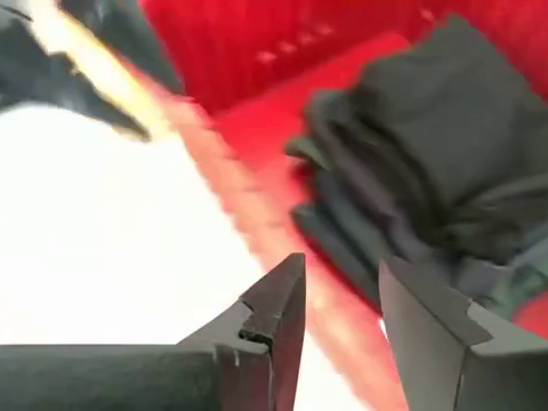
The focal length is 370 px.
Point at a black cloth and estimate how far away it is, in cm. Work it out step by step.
Location: (459, 159)
Opposite edges: (385, 58), (532, 229)
Size in pixels = sqrt((532 - 385)^2 + (229 - 58)^2) = 225 px
Physical size: about 20.8 cm
Depth = focal length * physical size / size in pixels = 370 * 20.8 / 225 = 34.2 cm
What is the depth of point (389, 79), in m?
0.351
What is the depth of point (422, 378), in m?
0.075
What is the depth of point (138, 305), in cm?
43.6
